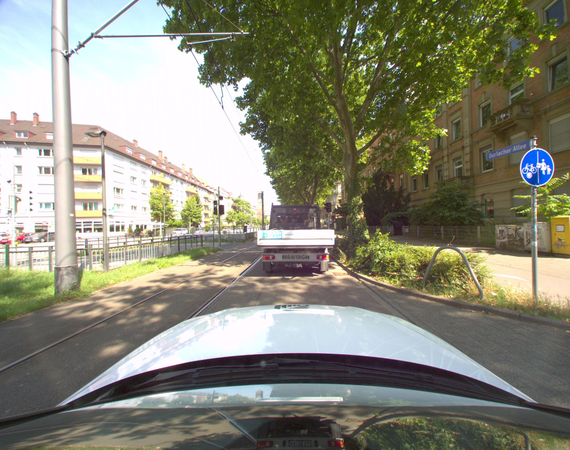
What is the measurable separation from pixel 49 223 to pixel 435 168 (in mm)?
49301

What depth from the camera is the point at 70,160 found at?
183 inches

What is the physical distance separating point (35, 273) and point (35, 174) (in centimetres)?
4356

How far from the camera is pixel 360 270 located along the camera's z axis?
6.63m

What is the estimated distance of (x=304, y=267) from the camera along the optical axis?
7.27 meters

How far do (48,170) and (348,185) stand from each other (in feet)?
172

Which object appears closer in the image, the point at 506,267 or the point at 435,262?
the point at 435,262

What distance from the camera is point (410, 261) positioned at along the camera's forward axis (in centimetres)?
538

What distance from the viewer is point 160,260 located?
882 cm

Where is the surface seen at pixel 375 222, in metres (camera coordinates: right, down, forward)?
(10.57, -0.18, 26.03)

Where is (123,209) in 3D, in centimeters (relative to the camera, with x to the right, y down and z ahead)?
(-3086, -259, 3968)

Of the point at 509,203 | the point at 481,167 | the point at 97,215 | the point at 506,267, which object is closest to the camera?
the point at 506,267

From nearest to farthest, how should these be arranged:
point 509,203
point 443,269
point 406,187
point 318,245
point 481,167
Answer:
point 443,269 < point 318,245 < point 509,203 < point 481,167 < point 406,187

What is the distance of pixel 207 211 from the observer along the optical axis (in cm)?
7714

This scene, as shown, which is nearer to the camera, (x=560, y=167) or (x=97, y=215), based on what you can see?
(x=560, y=167)

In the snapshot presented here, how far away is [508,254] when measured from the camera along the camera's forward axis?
788 centimetres

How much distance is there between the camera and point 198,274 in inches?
272

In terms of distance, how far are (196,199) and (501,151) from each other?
61458 mm

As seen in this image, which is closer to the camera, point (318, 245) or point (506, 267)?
point (318, 245)

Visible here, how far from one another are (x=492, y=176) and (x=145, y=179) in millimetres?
55386

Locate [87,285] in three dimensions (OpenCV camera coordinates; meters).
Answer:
(-5.05, 1.52, 5.35)

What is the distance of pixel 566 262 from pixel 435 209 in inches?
296

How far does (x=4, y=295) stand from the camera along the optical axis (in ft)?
15.2
